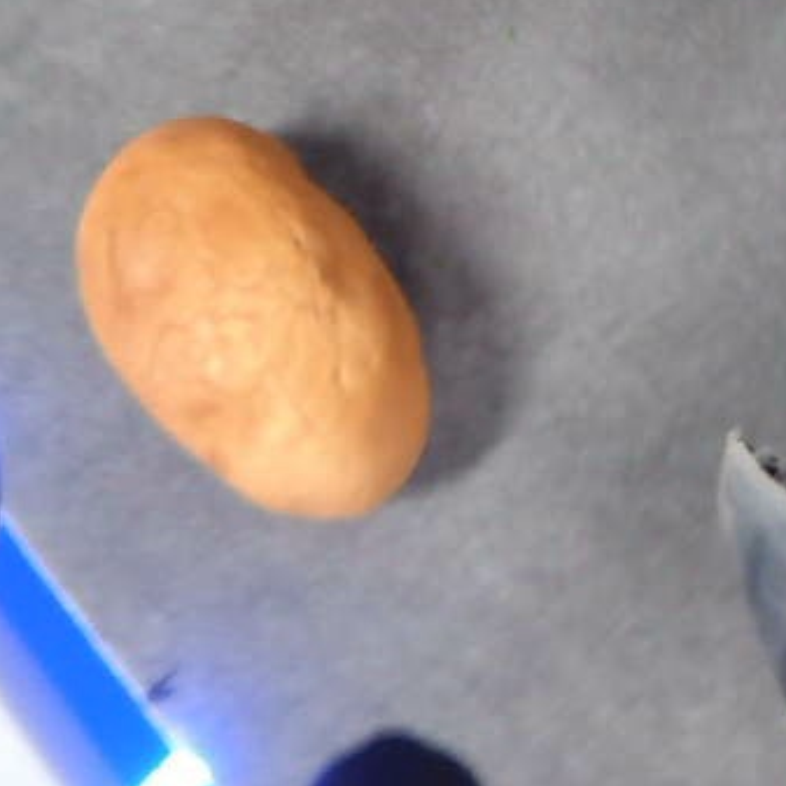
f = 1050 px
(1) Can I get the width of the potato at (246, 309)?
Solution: 0.06 m.
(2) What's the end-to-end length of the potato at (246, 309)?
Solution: 0.09 m.
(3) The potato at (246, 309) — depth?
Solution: 0.20 m.
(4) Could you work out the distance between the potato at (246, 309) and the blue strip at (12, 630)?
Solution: 0.12 m.
